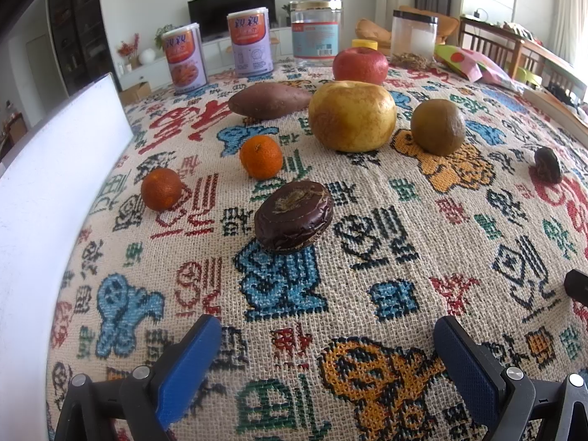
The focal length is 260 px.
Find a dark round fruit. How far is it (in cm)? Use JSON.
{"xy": [297, 213], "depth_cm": 12.0}
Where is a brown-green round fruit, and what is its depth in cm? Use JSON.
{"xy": [437, 122], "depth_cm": 16.7}
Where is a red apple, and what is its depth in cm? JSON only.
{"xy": [364, 64], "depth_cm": 23.2}
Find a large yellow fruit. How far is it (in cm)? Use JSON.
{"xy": [352, 117], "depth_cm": 15.4}
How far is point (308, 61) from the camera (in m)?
0.344
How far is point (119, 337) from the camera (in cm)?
10.2
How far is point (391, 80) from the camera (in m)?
0.313
